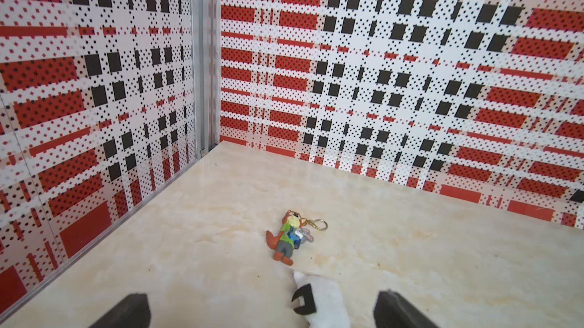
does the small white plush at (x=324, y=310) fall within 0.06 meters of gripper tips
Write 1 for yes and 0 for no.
0

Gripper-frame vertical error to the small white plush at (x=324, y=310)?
down: 0.115 meters

